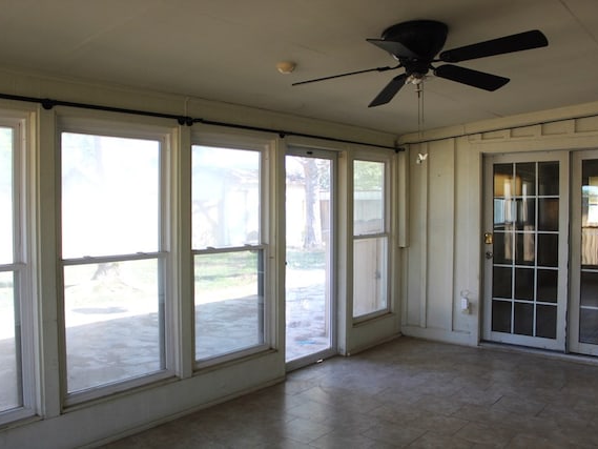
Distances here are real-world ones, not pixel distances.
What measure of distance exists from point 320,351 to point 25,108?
3.58 meters

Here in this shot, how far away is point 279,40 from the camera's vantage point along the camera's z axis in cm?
274

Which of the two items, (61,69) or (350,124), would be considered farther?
(350,124)

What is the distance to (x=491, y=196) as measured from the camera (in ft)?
18.5

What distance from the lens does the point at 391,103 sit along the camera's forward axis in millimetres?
4469

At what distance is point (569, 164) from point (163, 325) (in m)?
4.30

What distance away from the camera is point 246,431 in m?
3.59

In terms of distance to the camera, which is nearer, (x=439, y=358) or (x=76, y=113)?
(x=76, y=113)

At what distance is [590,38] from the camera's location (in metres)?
2.88

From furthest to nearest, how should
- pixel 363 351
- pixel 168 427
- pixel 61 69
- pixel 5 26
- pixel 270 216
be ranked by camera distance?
1. pixel 363 351
2. pixel 270 216
3. pixel 168 427
4. pixel 61 69
5. pixel 5 26

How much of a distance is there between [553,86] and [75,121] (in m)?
3.64

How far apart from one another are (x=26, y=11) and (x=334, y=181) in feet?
11.8

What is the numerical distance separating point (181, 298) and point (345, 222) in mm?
2176

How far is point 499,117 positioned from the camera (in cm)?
524

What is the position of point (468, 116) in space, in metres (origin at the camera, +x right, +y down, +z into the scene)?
(1.75, -1.12, 5.15)

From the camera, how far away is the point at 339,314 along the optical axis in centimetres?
542

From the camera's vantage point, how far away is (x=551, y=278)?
5280 millimetres

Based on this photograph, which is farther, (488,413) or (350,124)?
(350,124)

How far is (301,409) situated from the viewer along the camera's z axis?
3973mm

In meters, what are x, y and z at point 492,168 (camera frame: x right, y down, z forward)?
(2.19, -0.63, 5.62)

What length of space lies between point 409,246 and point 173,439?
148 inches

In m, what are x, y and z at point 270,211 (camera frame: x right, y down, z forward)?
(-0.26, -0.12, 4.55)

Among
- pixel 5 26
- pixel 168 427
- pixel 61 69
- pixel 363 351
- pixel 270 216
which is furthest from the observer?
pixel 363 351
